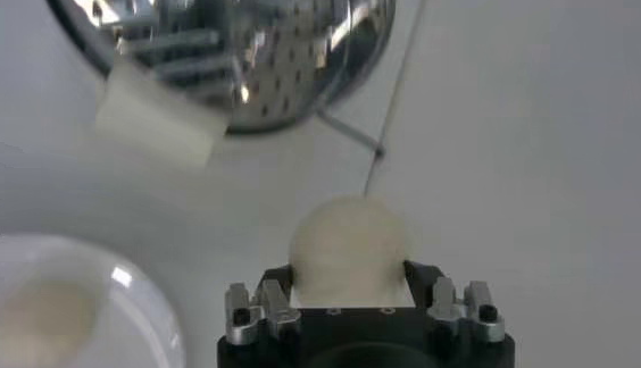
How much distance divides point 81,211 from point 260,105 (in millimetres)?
231

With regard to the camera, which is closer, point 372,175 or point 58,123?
point 58,123

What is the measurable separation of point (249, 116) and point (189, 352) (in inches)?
11.56

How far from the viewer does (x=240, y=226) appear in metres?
0.495

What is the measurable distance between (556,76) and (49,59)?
2.528ft

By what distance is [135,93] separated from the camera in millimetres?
263

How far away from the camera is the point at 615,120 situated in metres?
0.695

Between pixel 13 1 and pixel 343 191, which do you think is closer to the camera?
pixel 13 1

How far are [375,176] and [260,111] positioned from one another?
10.96 inches

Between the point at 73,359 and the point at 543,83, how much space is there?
2.620 ft

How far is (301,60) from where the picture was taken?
0.396 meters

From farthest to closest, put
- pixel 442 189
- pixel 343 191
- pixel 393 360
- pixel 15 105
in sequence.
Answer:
pixel 442 189, pixel 343 191, pixel 15 105, pixel 393 360

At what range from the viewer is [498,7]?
0.668 metres

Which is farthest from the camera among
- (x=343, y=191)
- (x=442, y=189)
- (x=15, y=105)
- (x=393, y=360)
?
(x=442, y=189)

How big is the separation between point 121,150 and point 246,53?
0.191 metres

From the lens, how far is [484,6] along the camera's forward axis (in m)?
0.664

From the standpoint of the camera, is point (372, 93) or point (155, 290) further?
point (372, 93)

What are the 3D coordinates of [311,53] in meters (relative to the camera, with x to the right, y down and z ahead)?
(-0.009, -0.138, 0.398)

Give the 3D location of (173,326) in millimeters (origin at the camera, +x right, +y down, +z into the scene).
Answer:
(-169, 164, 434)

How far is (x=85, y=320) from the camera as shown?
1.319 ft

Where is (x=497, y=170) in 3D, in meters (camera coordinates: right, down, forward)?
(0.320, -0.024, 0.664)

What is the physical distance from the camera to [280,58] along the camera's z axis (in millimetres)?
386

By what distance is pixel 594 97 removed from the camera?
2.283 feet
